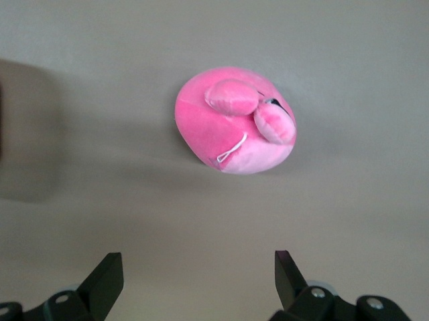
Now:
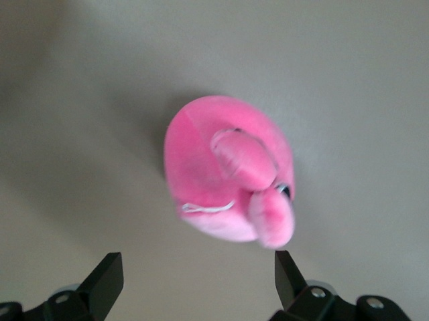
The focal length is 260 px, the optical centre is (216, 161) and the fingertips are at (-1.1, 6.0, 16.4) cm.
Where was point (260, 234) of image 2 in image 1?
[274, 139]
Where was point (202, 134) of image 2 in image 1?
[198, 104]
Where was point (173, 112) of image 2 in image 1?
[173, 107]
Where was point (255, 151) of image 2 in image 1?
[234, 84]
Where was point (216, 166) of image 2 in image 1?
[221, 117]
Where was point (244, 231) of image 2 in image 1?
[267, 150]
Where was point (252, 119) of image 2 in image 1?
[226, 74]
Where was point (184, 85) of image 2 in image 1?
[168, 86]
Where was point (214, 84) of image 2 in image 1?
[189, 72]
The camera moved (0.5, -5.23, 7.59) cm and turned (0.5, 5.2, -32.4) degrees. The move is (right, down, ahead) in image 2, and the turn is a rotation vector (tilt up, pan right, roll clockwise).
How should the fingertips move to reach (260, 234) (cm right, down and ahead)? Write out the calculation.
Match in image 1: (274, 139)
Lens distortion: small
Without the rotation = (274, 139) rotated by (-0.5, -5.2, 32.4) degrees = (253, 169)
Disparity in y = 169 - 234 = -65 px
Pixels from centre = 169 - 161 = 8 px
Depth = (focal length * move down - pixels from centre * move ahead) / disparity = (260 * (-5.23) - 8 * 7.59) / (-65) = (-1359.8 - 60.72) / (-65) = -1420.52 / (-65) = 21.9 cm
Right of the camera = (x - centre x) * depth / focal length = (260 - 216) * 21.9 / 260 = 3.7 cm
Down from the camera = (y - centre y) * depth / focal length = (234 - 161) * 21.9 / 260 = 6.1 cm
Offset = (right, down, depth) - fingertips = (3.7, 6.1, 21.9) - (-1.1, 6.0, 16.4) = (4.8, 0.1, 5.5) cm
Between the fingers? no
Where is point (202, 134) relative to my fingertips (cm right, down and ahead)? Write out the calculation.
Match in image 1: (198, 104)
Lens distortion: small
Without the rotation = (198, 104) rotated by (-0.5, -5.2, 32.4) degrees = (208, 99)
Disparity in y = 99 - 134 = -35 px
Pixels from centre = 99 - 161 = -62 px
Depth = (focal length * move down - pixels from centre * move ahead) / disparity = (260 * (-5.23) - (-62) * 7.59) / (-35) = (-1359.8 - (-470.58)) / (-35) = -889.22 / (-35) = 25.4 cm
Right of the camera = (x - centre x) * depth / focal length = (202 - 216) * 25.4 / 260 = -1.4 cm
Down from the camera = (y - centre y) * depth / focal length = (134 - 161) * 25.4 / 260 = -2.6 cm
Offset = (right, down, depth) - fingertips = (-1.4, -2.6, 25.4) - (-1.1, 6.0, 16.4) = (-0.3, -8.6, 9.0) cm
Between the fingers? no
